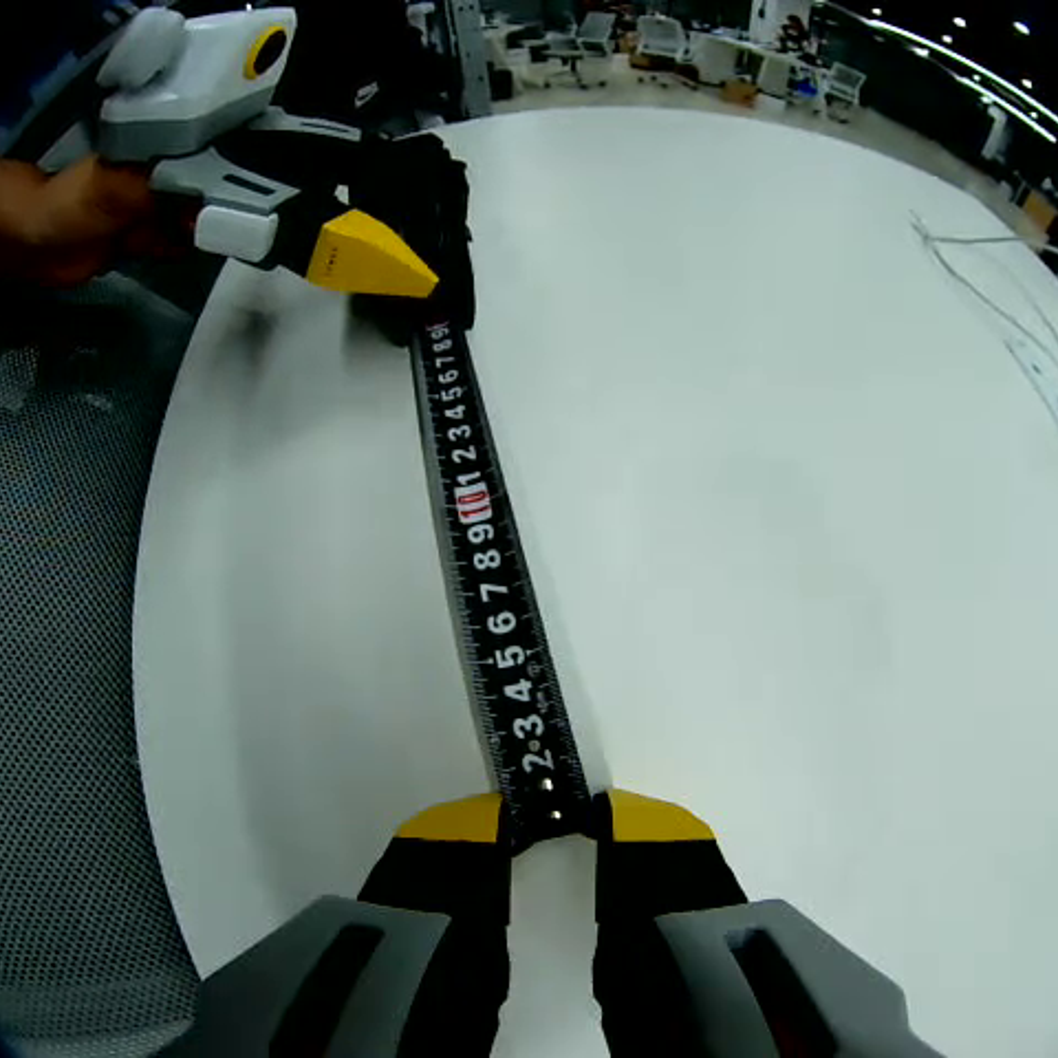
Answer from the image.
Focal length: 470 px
- What's the z-distance of the black tape measure from the camera (cm)? No need to be exact. Just the number.
= 11
- How far should the jaws open to grab the black tape measure (cm)? No need to be exact. Just the number.
= 2
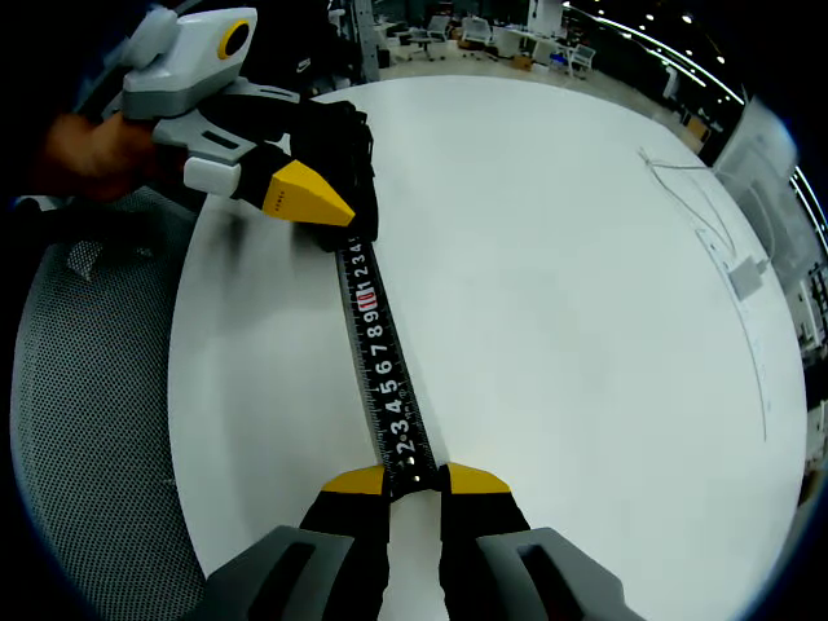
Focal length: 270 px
- What's the z-distance of the black tape measure from the camera (cm)? No need to be exact. Just the number.
= 12
